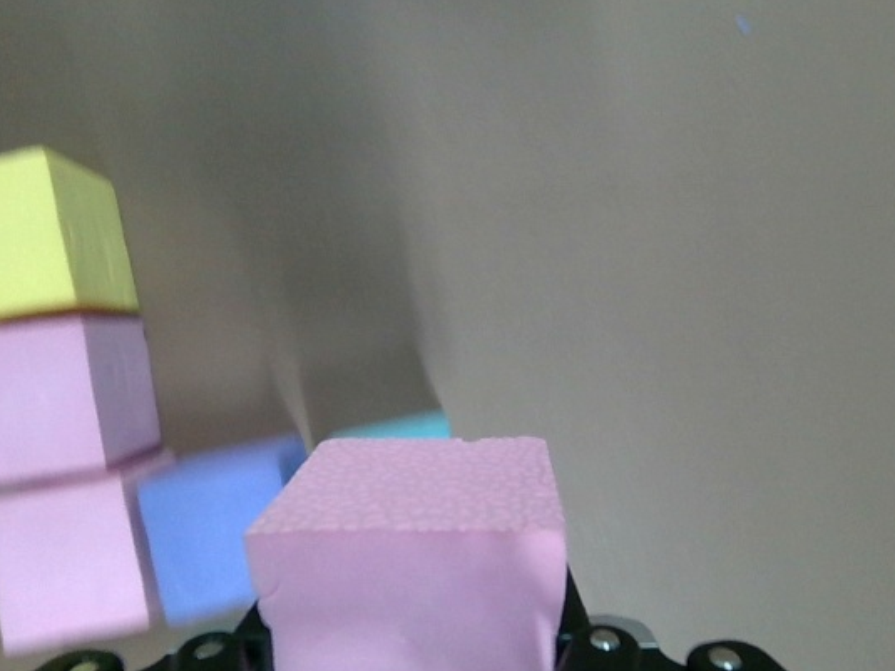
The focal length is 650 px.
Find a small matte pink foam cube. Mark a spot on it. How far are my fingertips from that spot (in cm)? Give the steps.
Where the fingertips would meet: at (426, 576), depth ~ 16.4 cm
Small matte pink foam cube: at (407, 556), depth ~ 11.5 cm
Forward = object depth - fingertip depth = 11.5 - 16.4 = -4.9 cm
Right of the fingertips ~ 0.0 cm
Down from the fingertips ~ -2.1 cm
Distance = sqrt(forward**2 + right**2 + down**2) = sqrt((-4.9)**2 + 0.0**2 + (-2.1)**2) = 5.3 cm
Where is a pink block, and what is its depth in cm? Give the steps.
Location: (47, 395)
Opposite edges: (36, 319), (61, 478)
Apparent size = sqrt((61 - 36)**2 + (478 - 319)**2) = 161 px
Real size ~ 6.5 cm
Distance from the camera = focal length * real size / apparent size = 650 * 6.5 / 161 = 26.2 cm
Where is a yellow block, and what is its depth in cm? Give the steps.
Location: (24, 221)
Opposite edges: (17, 151), (33, 314)
Apparent size = sqrt((33 - 17)**2 + (314 - 151)**2) = 164 px
Real size ~ 6.7 cm
Distance from the camera = focal length * real size / apparent size = 650 * 6.7 / 164 = 26.6 cm
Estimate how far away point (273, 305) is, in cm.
32.5
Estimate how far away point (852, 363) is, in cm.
34.3
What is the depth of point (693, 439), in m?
0.338
